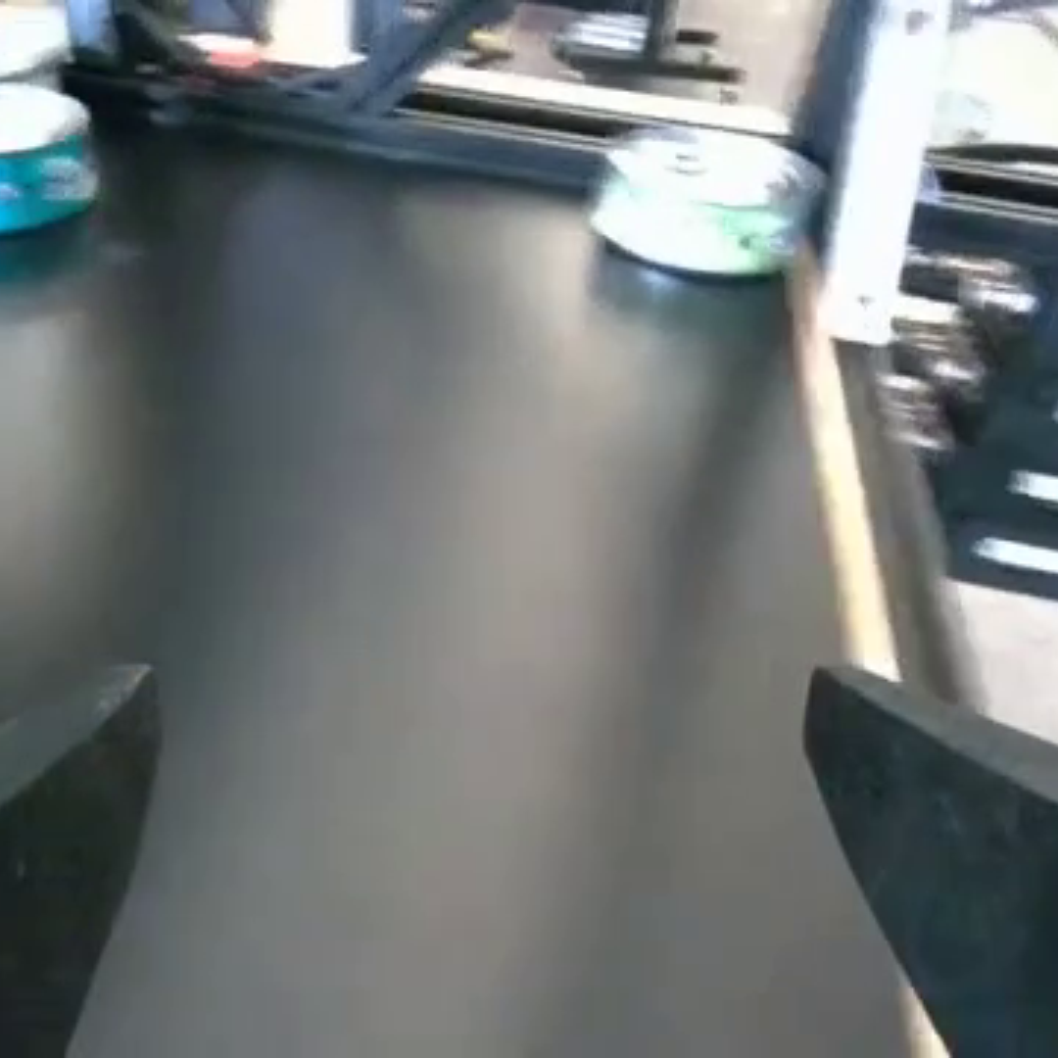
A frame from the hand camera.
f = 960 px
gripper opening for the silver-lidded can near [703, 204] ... 8.4 centimetres
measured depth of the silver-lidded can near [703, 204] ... 37.3 centimetres
